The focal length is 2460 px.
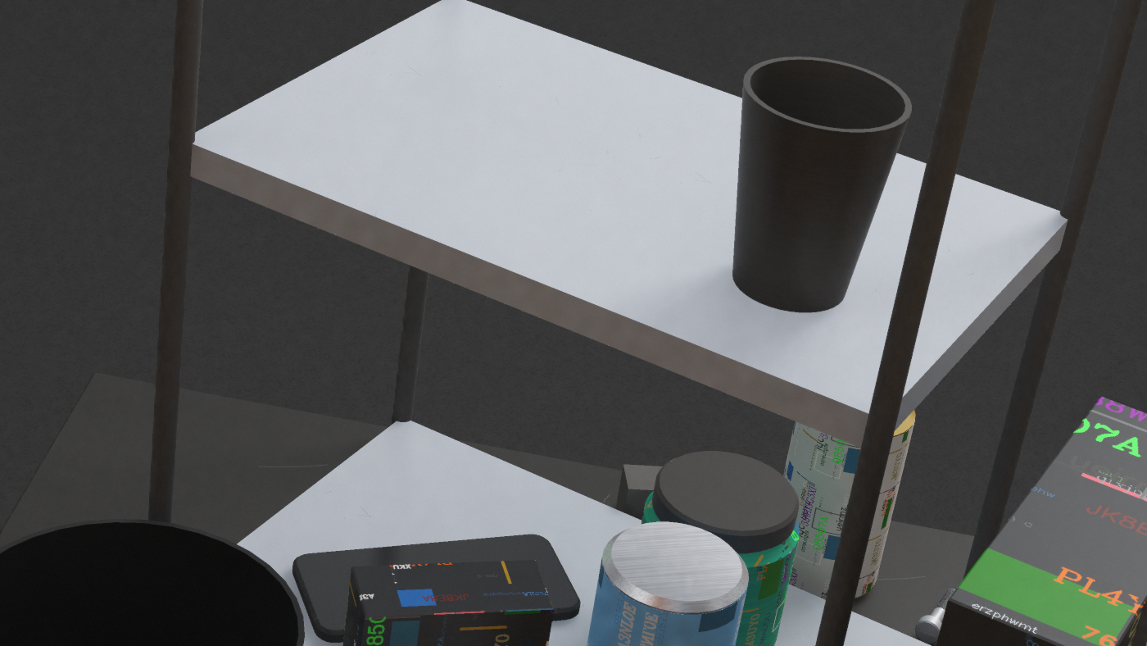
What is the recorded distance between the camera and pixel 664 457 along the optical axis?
302.0 cm

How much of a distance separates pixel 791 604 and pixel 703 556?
6.97 inches

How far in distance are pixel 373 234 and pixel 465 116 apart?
12.3 cm

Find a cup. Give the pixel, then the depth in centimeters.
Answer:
(810,176), 106.7 centimeters

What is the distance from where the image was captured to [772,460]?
119.94 inches

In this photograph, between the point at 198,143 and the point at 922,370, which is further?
the point at 198,143

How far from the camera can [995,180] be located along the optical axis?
3.816 meters

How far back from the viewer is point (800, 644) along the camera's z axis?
136.4 cm

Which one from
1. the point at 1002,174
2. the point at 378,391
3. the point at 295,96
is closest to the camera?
the point at 295,96

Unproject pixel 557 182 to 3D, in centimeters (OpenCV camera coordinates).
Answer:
(-0.8, -6.8, 118.9)

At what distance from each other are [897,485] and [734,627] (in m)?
0.217

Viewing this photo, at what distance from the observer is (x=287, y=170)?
3.813ft

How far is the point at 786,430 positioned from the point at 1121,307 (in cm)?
67.1

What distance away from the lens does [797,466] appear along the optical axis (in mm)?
1400

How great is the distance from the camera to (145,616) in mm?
1277

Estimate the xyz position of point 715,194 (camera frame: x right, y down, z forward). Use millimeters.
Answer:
(69, -62, 1200)

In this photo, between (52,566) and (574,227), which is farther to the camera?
(52,566)

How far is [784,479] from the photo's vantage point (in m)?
1.331
